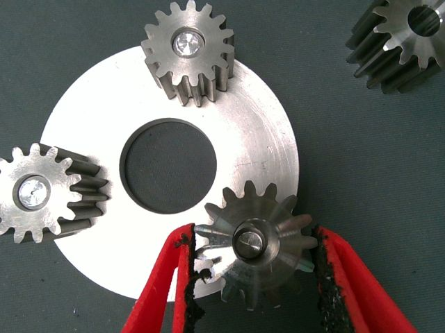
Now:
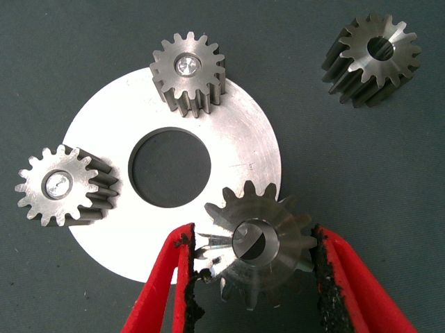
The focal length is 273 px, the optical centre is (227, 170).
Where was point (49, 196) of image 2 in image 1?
[22, 207]
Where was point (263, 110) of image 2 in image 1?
[277, 97]
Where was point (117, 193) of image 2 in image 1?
[108, 197]
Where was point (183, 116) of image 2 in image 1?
[184, 104]
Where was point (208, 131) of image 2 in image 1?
[213, 123]
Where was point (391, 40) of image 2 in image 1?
[438, 10]
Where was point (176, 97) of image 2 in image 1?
[174, 83]
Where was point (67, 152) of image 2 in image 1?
[42, 153]
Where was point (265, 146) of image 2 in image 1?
[280, 141]
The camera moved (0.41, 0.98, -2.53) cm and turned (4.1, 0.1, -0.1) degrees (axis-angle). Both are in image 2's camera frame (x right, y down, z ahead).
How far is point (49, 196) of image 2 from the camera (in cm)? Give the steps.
Match in image 1: (22, 207)
Lens distortion: small
With the camera's turn undone = (22, 207) rotated by (-4.1, -0.1, 0.1) degrees = (19, 227)
Shift in y = 227 - 196 = 31 px
Pixels from centre = 227 - 170 = 57 px
Depth = (focal length × move down - pixels from centre × move ahead) / shift = (273 × 0.98 - 57 × (-2.53)) / 31 = (267.54 - (-144.21)) / 31 = 411.75 / 31 = 13.3 cm
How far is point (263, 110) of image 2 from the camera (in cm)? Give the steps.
Match in image 1: (277, 97)
Lens distortion: small
With the camera's turn undone = (277, 97) rotated by (-4.1, -0.1, 0.1) degrees = (276, 118)
Shift in x = 276 - 263 = 13 px
Pixels from centre = 276 - 227 = 49 px
Depth = (focal length × move right - pixels from centre × move ahead) / shift = (273 × 0.41 - 49 × (-2.53)) / 13 = (111.93 - (-123.97)) / 13 = 235.9 / 13 = 18.1 cm
